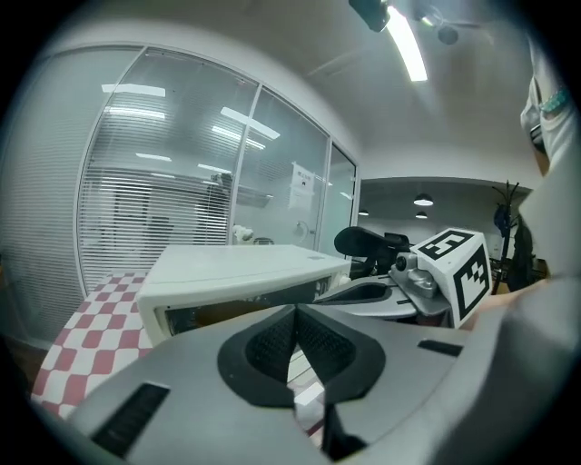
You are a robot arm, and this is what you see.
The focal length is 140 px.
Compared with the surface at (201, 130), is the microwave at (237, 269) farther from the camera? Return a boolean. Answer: false
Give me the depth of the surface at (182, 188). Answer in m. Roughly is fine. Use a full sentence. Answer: The estimated depth of the surface at (182, 188) from the camera is 0.71 metres.
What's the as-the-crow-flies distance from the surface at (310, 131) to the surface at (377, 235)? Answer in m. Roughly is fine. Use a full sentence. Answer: The straight-line distance between the surface at (310, 131) and the surface at (377, 235) is 1.47 metres.
